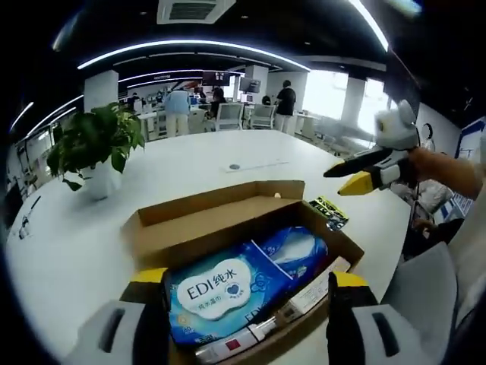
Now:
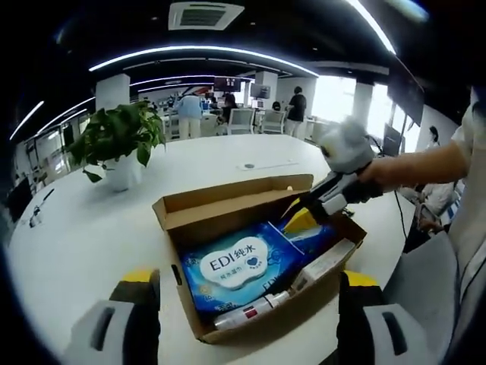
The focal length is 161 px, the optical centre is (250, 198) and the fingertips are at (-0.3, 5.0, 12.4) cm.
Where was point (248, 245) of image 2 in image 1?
[229, 269]
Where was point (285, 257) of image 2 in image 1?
[271, 284]
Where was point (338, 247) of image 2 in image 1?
[331, 270]
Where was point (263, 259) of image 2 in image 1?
[245, 287]
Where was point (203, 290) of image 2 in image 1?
[181, 321]
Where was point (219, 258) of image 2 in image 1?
[197, 285]
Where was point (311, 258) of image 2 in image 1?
[301, 283]
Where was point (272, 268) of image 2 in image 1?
[256, 297]
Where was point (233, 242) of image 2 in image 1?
[212, 266]
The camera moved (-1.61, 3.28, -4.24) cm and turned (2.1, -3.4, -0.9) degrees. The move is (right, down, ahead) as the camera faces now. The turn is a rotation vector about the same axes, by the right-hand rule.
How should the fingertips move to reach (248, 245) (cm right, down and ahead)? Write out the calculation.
Match in image 1: (229, 269)
Lens distortion: too large to triangulate
Estimated depth ≈ 25.3 cm
Right of the camera = (x - centre x) × depth / focal length = (248 - 250) × 25.3 / 161 = -0.3 cm
Down from the camera = (y - centre y) × depth / focal length = (245 - 198) × 25.3 / 161 = 7.4 cm
From the fingertips = (right, down, depth) - fingertips = (-0.3, 7.4, 25.3) - (-0.3, 5.0, 12.4) = (0.0, 2.4, 12.9) cm
Between the fingers? no
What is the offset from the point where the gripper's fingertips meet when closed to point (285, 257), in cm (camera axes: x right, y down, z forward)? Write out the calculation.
Match in image 1: (271, 284)
Lens distortion: too large to triangulate
Estimated depth ≈ 23.3 cm
Right of the camera ≈ 5.5 cm
Down from the camera ≈ 9.0 cm
From the fingertips = (right, down, depth) - fingertips = (5.5, 9.0, 23.3) - (-0.3, 5.0, 12.4) = (5.8, 4.0, 10.9) cm
Between the fingers? no
